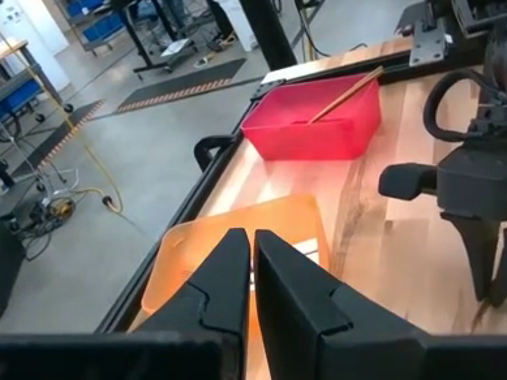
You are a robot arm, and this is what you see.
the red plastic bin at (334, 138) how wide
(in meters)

That'd be about 0.202 m.

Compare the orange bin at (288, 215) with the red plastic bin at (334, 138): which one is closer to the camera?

The nearer one is the orange bin.

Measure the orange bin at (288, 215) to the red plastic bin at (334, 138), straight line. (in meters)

Approximately 0.157 m.

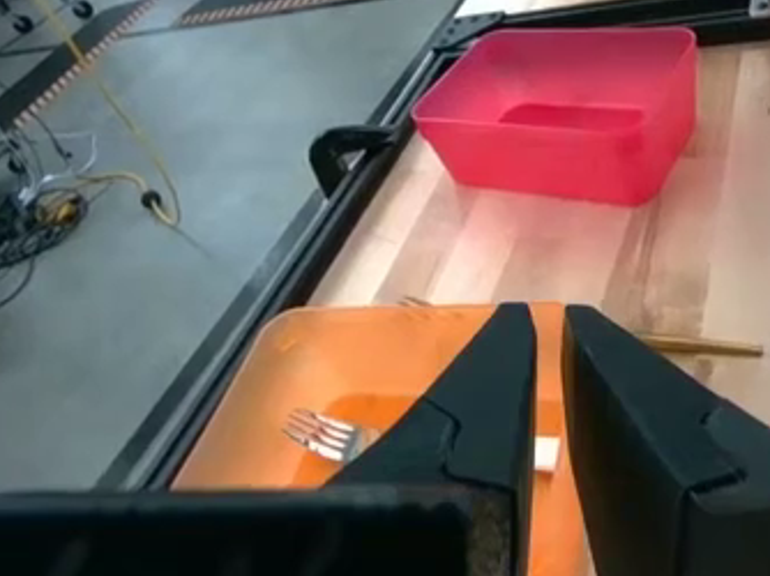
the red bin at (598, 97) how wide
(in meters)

That'd be about 0.204 m.

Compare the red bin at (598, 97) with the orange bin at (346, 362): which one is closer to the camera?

The nearer one is the orange bin.

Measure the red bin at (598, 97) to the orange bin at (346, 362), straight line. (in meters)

Approximately 0.293 m.

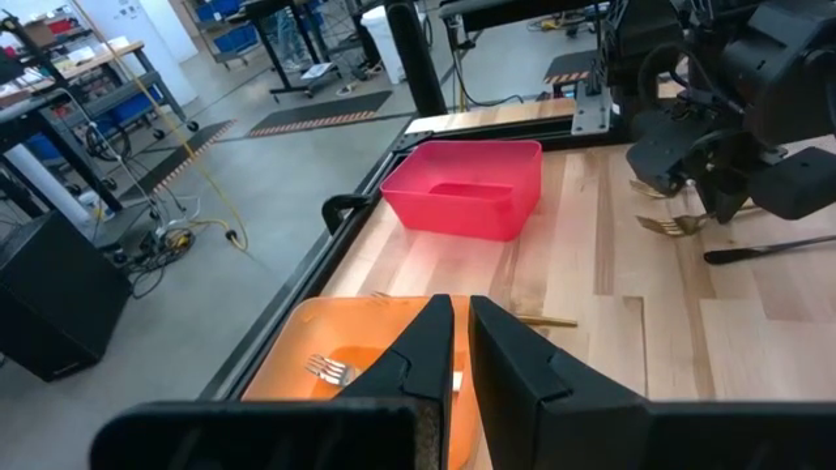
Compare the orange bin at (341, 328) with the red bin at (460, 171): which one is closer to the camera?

The nearer one is the orange bin.

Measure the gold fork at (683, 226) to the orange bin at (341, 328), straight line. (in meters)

Approximately 0.369 m.

